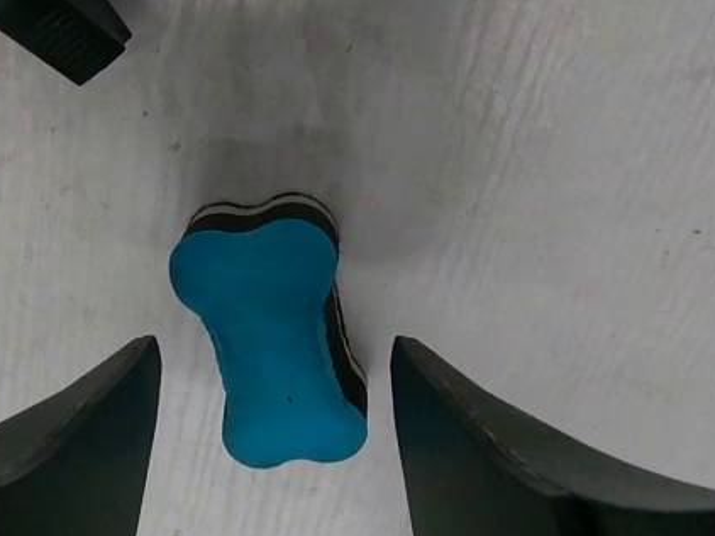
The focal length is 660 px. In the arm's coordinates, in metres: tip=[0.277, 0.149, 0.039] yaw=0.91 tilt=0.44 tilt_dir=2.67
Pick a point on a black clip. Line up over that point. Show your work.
Black clip: pixel (39, 7)
Going straight down, the gripper lands at: (276, 332)
Offset right in the picture: about -0.041 m
Offset up in the picture: about 0.074 m
Picture right, in the arm's axes = (cos(yaw), sin(yaw)) = (cos(0.91), sin(0.91)) = (0.614, 0.790)
Picture up, in the arm's axes = (-sin(yaw), cos(yaw)) = (-0.790, 0.614)
Move = offset right * picture right + offset up * picture up = -0.041 * (0.614, 0.790) + 0.074 * (-0.790, 0.614) = (-0.084, 0.013) m
Goal = tip + move = (0.277, 0.149) + (-0.084, 0.013) = (0.193, 0.162) m
Length of the move = sqrt((-0.084)^2 + 0.013^2) = 0.085 m
Lined up to begin with (within 0.02 m)? 0.085 >= 0.02, so no
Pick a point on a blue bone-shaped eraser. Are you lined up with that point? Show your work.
Blue bone-shaped eraser: pixel (263, 304)
Going straight down, the gripper lands at: (276, 332)
Offset right in the picture: about -0.003 m
Offset up in the picture: about 0.007 m
Picture right, in the arm's axes = (cos(yaw), sin(yaw)) = (cos(0.91), sin(0.91)) = (0.614, 0.790)
Picture up, in the arm's axes = (-sin(yaw), cos(yaw)) = (-0.790, 0.614)
Move = offset right * picture right + offset up * picture up = -0.003 * (0.614, 0.790) + 0.007 * (-0.790, 0.614) = (-0.007, 0.002) m
Goal = tip + move = (0.277, 0.149) + (-0.007, 0.002) = (0.270, 0.151) m
Length of the move = sqrt((-0.007)^2 + 0.002^2) = 0.007 m
Lined up (within 0.02 m)? 0.007 < 0.02, so yes
